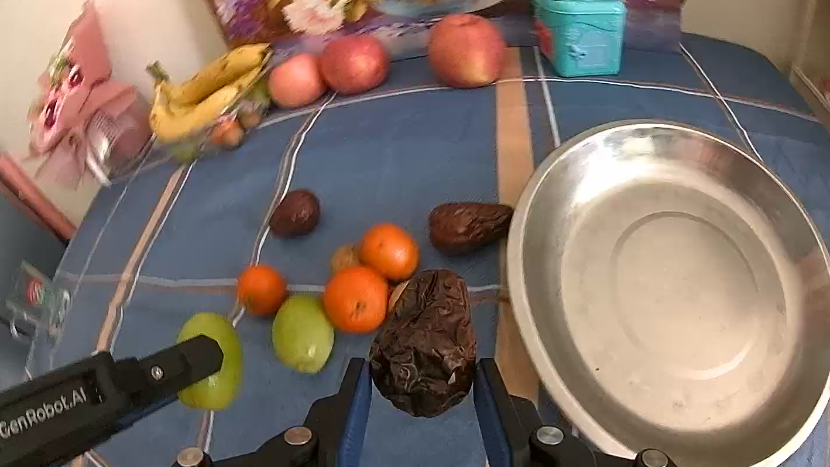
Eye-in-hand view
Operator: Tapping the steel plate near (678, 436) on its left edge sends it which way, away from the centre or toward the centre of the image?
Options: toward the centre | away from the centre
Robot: away from the centre
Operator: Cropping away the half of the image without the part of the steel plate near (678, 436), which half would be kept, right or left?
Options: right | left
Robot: right
